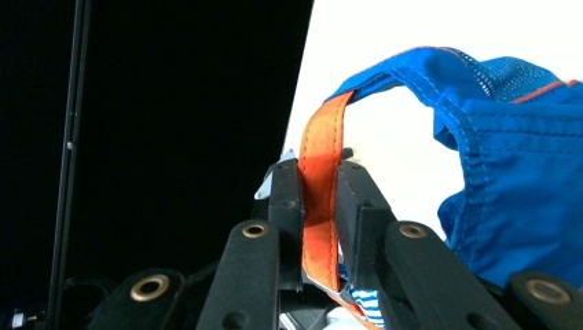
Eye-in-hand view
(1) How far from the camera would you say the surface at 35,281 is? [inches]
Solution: 40.5 in
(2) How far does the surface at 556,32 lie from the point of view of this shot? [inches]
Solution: 12.1 in
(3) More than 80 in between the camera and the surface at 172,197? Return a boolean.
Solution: false
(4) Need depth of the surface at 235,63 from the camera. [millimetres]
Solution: 1202 mm
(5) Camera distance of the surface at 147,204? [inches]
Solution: 45.5 in
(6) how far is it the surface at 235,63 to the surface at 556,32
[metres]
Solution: 1.057 m
